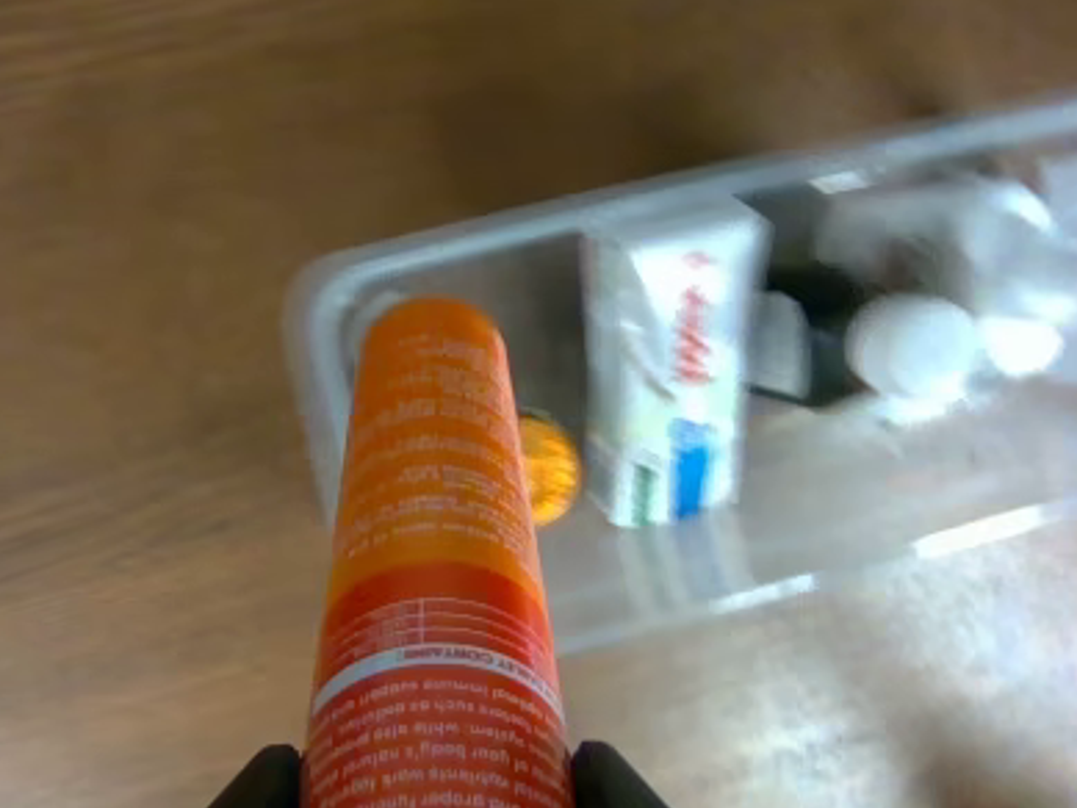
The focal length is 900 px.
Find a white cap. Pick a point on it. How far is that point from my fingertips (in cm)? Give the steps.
Where the fingertips would meet: at (437, 789), depth ≈ 9.5 cm
White cap: at (915, 347), depth ≈ 26.3 cm
Forward = object depth - fingertip depth = 26.3 - 9.5 = 16.8 cm
Right of the fingertips ≈ 13.8 cm
Down from the fingertips ≈ -7.0 cm
Total distance = √(forward² + right² + down²) = √(16.8² + 13.8² + (-7.0)²) = 22.8 cm
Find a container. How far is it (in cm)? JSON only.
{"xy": [876, 488], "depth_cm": 39.9}
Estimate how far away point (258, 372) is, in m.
0.349
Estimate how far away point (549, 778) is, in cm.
7.9
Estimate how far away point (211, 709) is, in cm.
37.2
